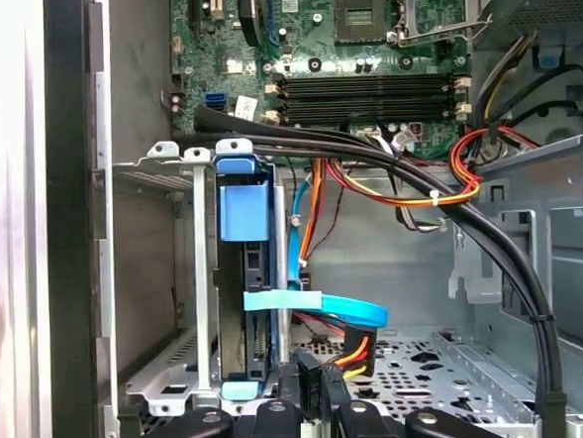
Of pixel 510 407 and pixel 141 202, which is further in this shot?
pixel 141 202

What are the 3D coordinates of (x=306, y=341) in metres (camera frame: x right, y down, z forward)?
(0.012, 0.102, 0.326)

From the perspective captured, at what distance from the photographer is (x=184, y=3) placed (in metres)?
0.328

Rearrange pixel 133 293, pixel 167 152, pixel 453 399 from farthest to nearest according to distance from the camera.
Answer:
pixel 133 293 > pixel 453 399 > pixel 167 152

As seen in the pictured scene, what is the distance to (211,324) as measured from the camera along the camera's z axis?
19.1 centimetres

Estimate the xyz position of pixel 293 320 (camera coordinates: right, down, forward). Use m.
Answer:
(0.002, 0.087, 0.334)

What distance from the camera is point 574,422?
16.9 centimetres

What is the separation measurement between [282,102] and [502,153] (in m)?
0.183

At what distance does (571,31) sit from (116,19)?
12.99 inches

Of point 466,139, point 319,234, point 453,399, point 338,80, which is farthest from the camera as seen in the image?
point 319,234

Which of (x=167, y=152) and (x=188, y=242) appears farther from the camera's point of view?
(x=188, y=242)

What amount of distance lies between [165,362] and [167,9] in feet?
0.918

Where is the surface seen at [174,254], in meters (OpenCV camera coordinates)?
(-0.101, 0.030, 0.337)

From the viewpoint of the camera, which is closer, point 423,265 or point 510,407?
point 510,407

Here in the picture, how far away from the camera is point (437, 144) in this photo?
320mm

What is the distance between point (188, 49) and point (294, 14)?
0.093m

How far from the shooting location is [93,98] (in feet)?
0.577

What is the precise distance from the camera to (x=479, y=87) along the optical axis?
0.327 metres

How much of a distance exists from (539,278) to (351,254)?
0.146 meters

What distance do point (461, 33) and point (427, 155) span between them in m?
0.095

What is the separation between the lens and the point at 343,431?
101 mm

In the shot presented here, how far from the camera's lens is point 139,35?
10.72 inches

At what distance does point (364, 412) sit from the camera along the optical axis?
0.107m
